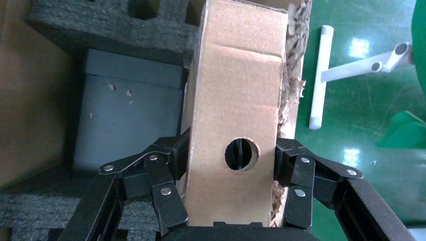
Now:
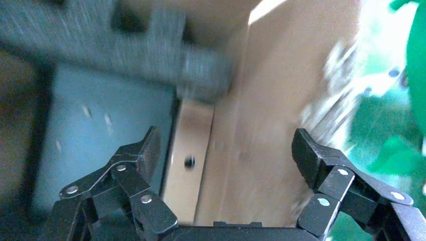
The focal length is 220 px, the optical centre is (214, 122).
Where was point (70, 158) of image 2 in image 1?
[101, 126]
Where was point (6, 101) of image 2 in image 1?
[52, 79]
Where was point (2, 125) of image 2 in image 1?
[50, 99]
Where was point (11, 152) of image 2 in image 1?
[58, 121]
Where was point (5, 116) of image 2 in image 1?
[52, 92]
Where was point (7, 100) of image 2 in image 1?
[52, 78]
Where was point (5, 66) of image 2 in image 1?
[49, 51]
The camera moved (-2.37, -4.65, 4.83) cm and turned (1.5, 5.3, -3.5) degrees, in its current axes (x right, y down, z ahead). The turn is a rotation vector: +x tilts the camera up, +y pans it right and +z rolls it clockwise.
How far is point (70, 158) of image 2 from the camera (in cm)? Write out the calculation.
In image 1: (101, 126)
Lens distortion: small
Corrected for the turn = (101, 126) rotated by (-1.5, -5.3, 3.5) degrees = (74, 124)
Parallax in y = 124 - 158 = -34 px
Pixels from centre = 124 - 122 = 2 px
Depth = (focal length * move down - pixels from centre * move ahead) / parallax = (220 * (-4.65) - 2 * 4.83) / (-34) = (-1023 - 9.66) / (-34) = -1032.66 / (-34) = 30.4 cm
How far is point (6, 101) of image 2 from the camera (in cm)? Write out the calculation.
In image 1: (52, 79)
Lens distortion: small
Corrected for the turn = (52, 79) rotated by (-1.5, -5.3, 3.5) degrees = (22, 71)
Parallax in y = 71 - 101 = -30 px
Pixels from centre = 71 - 122 = -51 px
Depth = (focal length * move down - pixels from centre * move ahead) / parallax = (220 * (-4.65) - (-51) * 4.83) / (-30) = (-1023 - (-246.33)) / (-30) = -776.67 / (-30) = 25.9 cm
